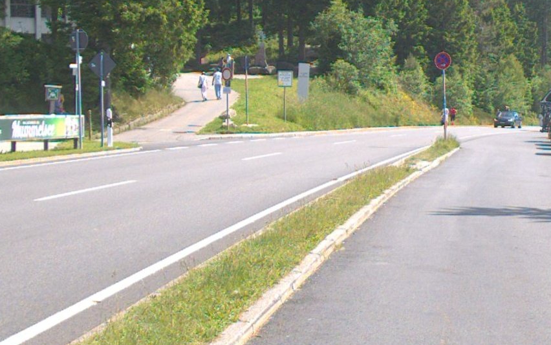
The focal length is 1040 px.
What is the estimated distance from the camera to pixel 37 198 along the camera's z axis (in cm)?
1601

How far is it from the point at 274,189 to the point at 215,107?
137 feet

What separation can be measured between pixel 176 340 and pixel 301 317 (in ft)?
4.36

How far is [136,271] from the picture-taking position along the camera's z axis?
31.0 feet

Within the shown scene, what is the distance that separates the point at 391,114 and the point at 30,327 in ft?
239

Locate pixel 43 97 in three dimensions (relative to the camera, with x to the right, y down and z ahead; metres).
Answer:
(-10.49, -3.32, 49.29)

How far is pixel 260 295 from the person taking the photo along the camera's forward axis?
7.74m

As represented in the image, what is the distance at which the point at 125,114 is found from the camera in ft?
167

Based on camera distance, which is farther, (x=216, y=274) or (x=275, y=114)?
(x=275, y=114)

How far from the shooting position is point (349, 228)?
1207 cm

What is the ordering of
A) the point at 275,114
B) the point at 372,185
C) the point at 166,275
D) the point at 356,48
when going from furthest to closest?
1. the point at 356,48
2. the point at 275,114
3. the point at 372,185
4. the point at 166,275

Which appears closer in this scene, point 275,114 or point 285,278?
point 285,278

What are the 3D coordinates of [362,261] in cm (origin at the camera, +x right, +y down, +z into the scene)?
(83, 82, 1009)

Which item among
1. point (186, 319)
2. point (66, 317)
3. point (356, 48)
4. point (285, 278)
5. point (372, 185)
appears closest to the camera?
point (186, 319)

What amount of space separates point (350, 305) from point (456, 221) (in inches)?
239

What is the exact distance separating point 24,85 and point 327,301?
42.5 metres

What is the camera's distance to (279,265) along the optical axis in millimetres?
9175

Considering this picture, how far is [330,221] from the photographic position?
1215 cm

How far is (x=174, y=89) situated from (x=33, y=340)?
54.1 metres

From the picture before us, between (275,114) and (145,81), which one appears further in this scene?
(275,114)

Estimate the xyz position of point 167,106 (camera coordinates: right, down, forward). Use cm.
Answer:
(-571, -336, 5676)

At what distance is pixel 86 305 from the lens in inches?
314

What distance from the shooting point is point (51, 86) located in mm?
47995
